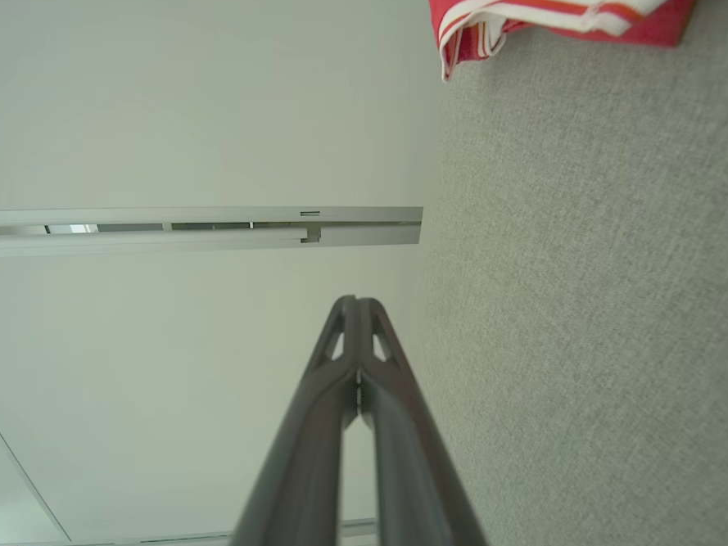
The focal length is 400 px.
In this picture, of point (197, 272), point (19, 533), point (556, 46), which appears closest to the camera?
point (556, 46)

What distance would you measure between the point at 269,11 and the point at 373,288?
488 millimetres

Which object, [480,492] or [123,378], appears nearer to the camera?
[480,492]

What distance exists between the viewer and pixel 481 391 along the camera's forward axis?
274 millimetres

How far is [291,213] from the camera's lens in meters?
0.694

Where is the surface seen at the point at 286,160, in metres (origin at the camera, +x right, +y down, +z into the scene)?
(-0.124, -0.182, 0.656)

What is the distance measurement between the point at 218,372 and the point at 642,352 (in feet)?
2.586

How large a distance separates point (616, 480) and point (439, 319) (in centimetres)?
19.7

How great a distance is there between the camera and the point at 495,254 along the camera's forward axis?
0.251 meters

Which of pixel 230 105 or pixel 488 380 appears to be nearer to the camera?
pixel 488 380

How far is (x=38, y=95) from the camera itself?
0.541 meters

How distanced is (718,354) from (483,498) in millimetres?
199

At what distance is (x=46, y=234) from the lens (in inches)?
24.76

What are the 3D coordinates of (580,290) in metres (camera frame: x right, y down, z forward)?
(0.095, 0.008, 0.180)

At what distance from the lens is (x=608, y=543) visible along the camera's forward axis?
6.69 inches

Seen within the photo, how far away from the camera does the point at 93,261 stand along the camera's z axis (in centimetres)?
66.1

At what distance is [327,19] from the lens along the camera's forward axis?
1.884 ft

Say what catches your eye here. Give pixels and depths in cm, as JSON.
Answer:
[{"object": "garment", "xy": [557, 11], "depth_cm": 13.8}]
